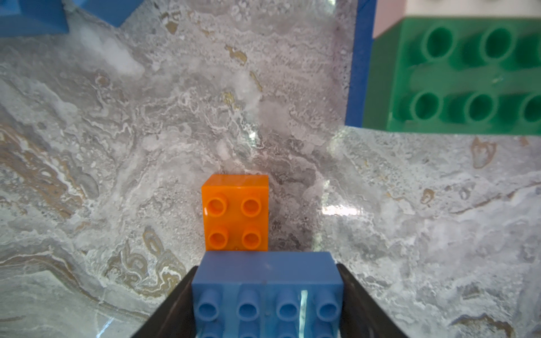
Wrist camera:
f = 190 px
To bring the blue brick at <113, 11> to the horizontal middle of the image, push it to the right.
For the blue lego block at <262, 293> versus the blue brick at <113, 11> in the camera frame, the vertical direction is down.
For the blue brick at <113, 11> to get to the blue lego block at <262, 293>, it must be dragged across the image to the right.
